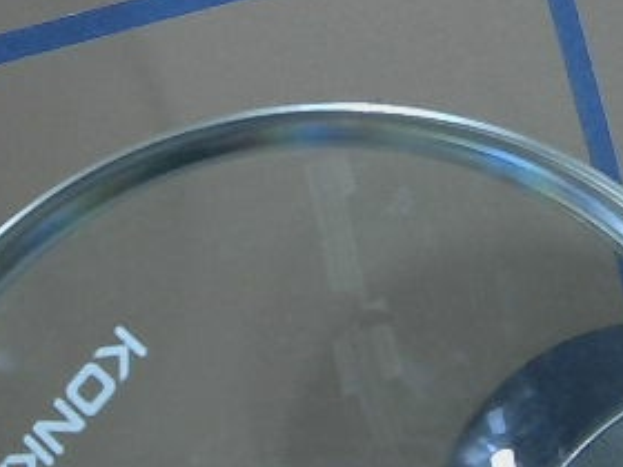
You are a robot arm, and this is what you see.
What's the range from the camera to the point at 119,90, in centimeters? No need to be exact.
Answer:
It's 36cm away.
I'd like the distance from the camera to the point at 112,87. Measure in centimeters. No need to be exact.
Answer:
The camera is 36cm from the point at 112,87.
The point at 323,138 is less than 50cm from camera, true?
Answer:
Yes
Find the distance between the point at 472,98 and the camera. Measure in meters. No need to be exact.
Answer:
The point at 472,98 sits about 0.38m away.
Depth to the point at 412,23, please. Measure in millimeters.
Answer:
I'd estimate 371mm.
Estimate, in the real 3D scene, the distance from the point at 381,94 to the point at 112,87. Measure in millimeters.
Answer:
My estimate is 97mm.
